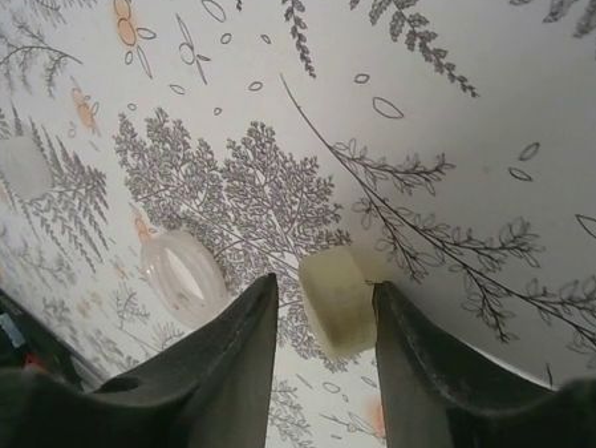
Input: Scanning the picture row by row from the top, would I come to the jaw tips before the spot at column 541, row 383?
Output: Yes.
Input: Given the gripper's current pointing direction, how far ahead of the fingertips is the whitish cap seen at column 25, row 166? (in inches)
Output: 5.3 inches.
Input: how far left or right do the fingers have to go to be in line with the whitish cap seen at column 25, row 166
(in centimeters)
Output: Left: 17.4 centimeters.
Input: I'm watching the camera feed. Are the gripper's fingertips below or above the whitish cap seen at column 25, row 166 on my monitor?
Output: Below.
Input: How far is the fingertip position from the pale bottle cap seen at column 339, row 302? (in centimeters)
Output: 0.6 centimeters.
